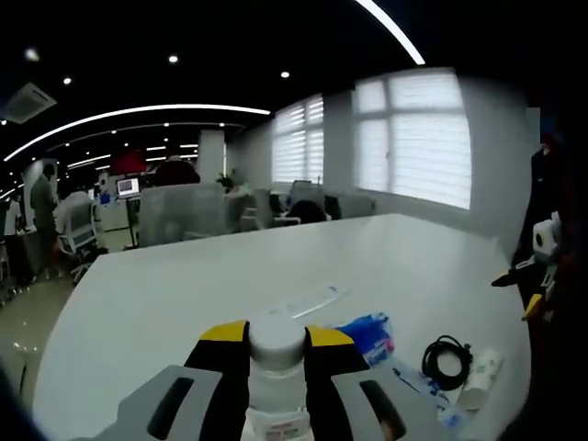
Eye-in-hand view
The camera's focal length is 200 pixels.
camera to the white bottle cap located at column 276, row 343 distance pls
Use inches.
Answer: 3.6 inches
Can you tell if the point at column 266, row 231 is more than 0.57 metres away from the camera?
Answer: yes
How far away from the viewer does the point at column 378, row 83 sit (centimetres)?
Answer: 207.3 centimetres
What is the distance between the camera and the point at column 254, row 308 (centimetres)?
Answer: 38.9 centimetres
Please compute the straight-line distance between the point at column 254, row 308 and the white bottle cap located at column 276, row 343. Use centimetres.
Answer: 32.2 centimetres
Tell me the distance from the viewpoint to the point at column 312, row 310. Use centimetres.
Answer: 38.4 centimetres
